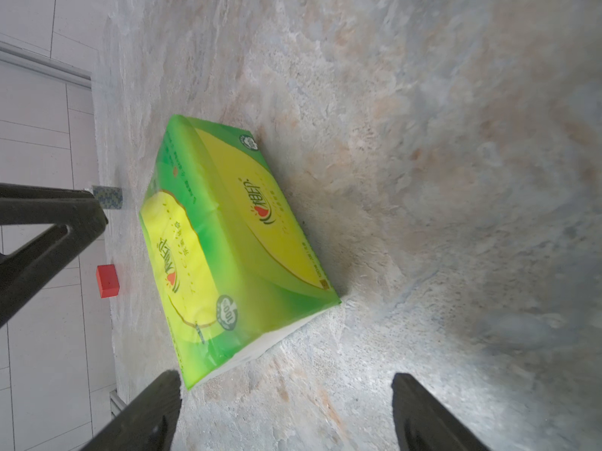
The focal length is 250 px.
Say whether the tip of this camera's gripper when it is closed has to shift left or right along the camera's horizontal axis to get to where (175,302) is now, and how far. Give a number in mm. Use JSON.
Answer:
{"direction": "left", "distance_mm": 71}

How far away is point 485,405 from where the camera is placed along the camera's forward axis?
0.11 meters

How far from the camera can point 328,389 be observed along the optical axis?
0.16 m

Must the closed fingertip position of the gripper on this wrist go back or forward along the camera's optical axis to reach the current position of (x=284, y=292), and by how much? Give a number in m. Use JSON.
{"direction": "forward", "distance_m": 0.032}

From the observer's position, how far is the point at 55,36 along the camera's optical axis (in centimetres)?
53.6

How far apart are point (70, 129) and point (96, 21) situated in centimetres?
25.5

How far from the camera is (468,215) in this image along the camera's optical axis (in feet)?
0.37

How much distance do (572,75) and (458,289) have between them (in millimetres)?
80

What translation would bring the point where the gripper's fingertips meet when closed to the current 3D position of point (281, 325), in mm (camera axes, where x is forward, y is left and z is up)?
(23, 3, 12)

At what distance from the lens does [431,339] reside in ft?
0.40

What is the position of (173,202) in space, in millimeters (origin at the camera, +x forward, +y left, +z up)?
(153, 80, 13)

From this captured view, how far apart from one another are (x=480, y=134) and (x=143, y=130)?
0.43 m

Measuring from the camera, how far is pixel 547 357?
98 mm

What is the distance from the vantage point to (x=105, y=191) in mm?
448

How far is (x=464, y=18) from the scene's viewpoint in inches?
4.55

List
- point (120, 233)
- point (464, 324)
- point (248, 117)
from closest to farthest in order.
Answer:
point (464, 324) → point (248, 117) → point (120, 233)

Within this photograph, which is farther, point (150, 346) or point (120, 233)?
point (120, 233)

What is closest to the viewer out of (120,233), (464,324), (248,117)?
(464,324)

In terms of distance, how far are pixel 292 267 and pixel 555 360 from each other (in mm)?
109

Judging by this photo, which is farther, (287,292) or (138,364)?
(138,364)

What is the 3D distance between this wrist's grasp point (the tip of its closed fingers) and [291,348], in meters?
0.10

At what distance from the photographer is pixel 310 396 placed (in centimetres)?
17.0

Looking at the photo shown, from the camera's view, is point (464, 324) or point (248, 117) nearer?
point (464, 324)

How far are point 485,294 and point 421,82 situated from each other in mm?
93

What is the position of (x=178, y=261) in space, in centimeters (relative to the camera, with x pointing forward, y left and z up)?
(14.7, 7.4, -2.0)

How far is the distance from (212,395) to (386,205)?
0.26m

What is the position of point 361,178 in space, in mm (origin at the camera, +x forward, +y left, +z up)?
(146, -33, 24)
